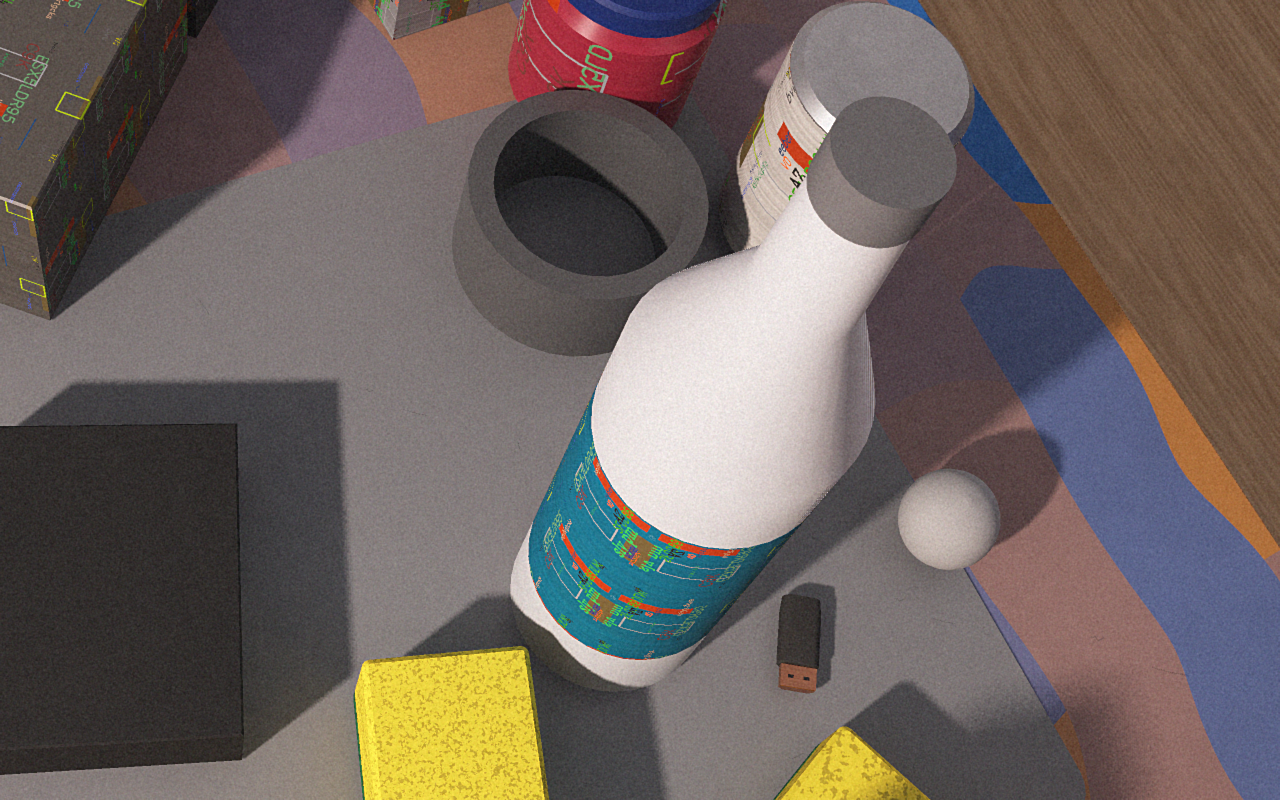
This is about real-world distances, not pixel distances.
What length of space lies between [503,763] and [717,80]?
339mm

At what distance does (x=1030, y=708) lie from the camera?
66.2 cm

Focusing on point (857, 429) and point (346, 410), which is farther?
point (346, 410)

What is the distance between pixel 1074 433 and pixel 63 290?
41.6 centimetres

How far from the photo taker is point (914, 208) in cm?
37.4

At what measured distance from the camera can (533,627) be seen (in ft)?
2.01

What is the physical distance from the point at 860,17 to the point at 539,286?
161 mm

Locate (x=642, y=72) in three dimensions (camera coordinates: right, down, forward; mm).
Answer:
(1, -130, 672)

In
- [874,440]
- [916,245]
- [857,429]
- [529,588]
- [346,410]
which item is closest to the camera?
[857,429]

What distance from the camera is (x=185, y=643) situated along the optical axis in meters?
0.56

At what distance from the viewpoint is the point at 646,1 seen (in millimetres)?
648

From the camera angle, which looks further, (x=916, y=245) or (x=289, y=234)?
(x=916, y=245)

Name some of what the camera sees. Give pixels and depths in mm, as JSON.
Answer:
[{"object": "plug", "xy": [798, 643], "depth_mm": 643}]

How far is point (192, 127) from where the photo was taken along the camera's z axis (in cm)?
69.0

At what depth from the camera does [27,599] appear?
1.833 feet

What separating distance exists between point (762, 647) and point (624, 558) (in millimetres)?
145

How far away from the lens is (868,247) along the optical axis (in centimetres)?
38.9

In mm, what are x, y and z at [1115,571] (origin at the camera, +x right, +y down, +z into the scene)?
(196, 71, 699)
